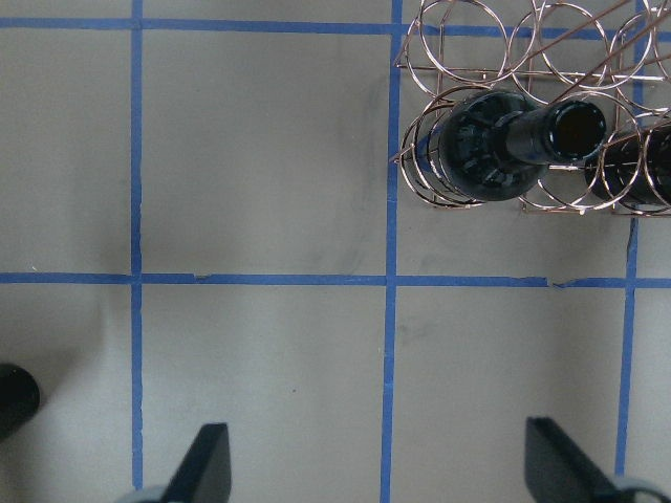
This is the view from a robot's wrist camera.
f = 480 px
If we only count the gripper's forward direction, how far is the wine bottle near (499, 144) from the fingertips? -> 4.7 in
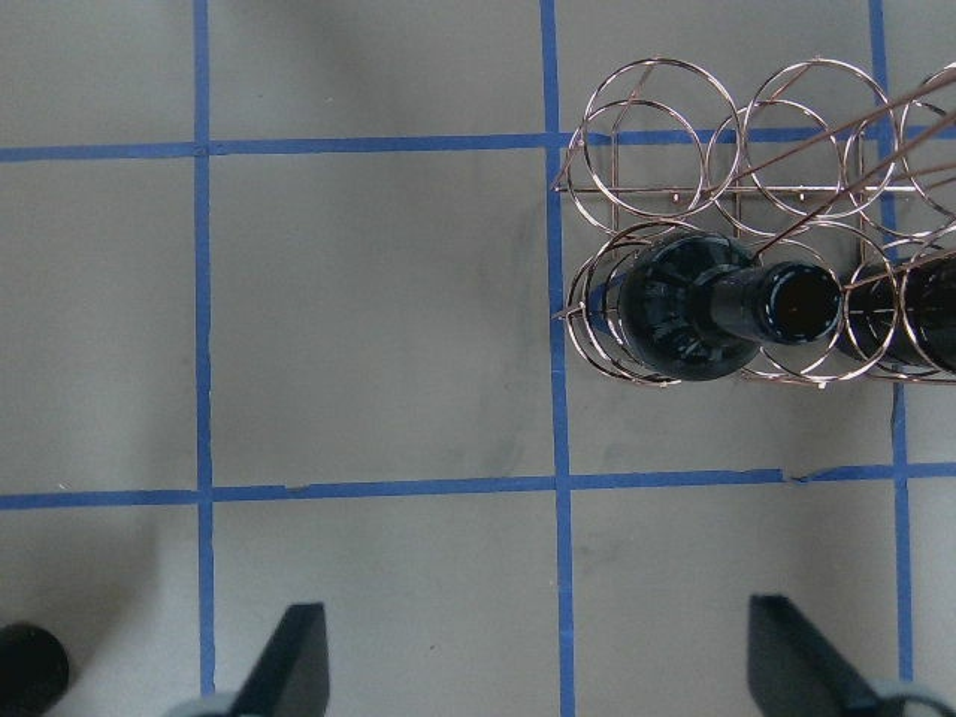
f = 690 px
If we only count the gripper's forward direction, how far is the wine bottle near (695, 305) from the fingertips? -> 5.3 in
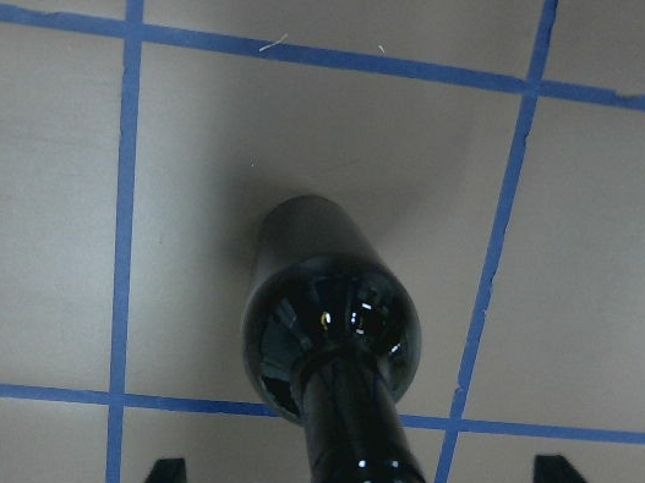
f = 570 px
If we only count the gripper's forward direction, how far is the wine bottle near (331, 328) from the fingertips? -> 1.7 in
